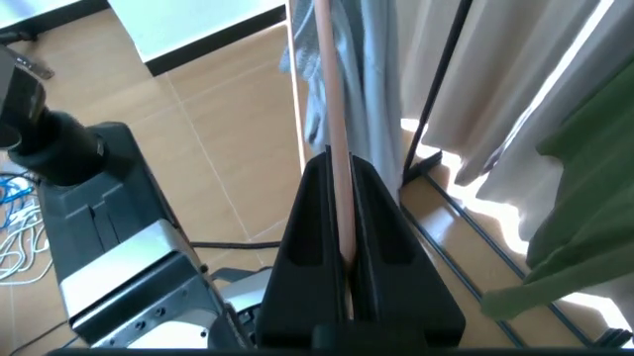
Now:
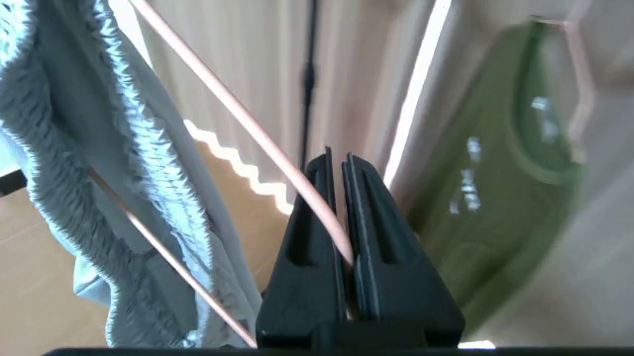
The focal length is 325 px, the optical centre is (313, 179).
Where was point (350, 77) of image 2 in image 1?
out of view
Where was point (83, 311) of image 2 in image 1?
[213, 181]
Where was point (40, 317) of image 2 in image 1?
[182, 180]
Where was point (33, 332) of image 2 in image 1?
[178, 190]
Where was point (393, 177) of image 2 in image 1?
[548, 92]
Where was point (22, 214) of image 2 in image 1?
[167, 94]
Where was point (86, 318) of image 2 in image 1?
[215, 188]
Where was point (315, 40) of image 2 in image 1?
out of view
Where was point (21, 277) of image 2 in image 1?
[168, 145]
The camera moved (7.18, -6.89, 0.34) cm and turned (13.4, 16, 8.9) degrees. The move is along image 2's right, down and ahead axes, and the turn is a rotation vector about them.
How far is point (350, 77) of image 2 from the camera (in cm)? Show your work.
In image 1: out of view, so can't triangulate
Depth by eye ≈ 77.4 cm
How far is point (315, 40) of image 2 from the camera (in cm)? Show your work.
In image 1: out of view, so can't triangulate
Depth by eye ≈ 77.5 cm
